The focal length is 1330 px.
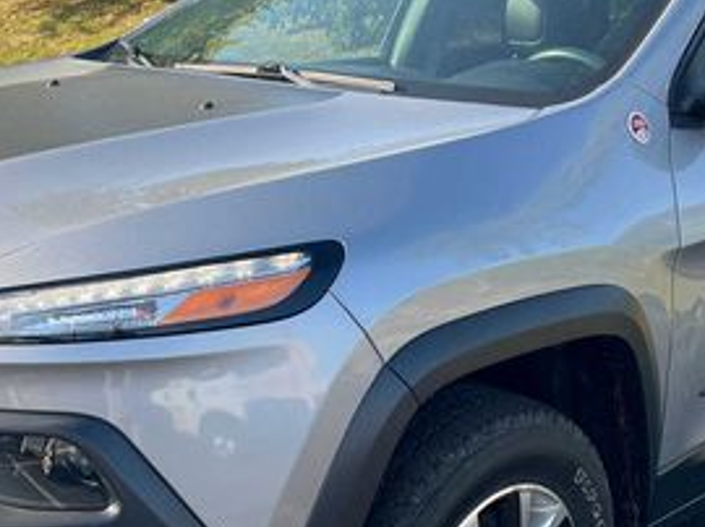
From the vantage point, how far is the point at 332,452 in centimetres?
214

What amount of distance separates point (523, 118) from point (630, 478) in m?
0.86

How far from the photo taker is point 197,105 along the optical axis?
9.48ft

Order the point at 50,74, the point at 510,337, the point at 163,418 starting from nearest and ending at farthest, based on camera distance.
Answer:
the point at 163,418
the point at 510,337
the point at 50,74

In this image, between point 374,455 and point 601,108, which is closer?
point 374,455

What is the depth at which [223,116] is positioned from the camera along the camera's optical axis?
109 inches

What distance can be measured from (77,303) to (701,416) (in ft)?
5.22

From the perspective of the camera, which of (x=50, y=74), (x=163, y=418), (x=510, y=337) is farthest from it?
(x=50, y=74)

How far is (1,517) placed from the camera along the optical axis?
2.01 meters

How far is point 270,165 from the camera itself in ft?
7.84

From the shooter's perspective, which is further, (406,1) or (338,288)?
(406,1)

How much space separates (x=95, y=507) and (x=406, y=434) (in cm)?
63

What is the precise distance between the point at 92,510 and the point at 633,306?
1228 mm

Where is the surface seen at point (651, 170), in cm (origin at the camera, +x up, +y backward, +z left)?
(19, -280, -62)

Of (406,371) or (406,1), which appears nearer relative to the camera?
(406,371)

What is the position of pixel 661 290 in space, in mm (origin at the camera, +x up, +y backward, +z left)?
(-58, -2790, -645)

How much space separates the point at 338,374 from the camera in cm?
214

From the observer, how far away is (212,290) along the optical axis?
82.1 inches

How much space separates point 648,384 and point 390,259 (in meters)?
0.82

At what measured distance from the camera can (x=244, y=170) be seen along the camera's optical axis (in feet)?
7.76

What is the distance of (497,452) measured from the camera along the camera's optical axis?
2.45 m

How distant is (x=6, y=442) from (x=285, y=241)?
545mm

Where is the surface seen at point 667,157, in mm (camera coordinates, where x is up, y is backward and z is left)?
(223, -2853, -667)
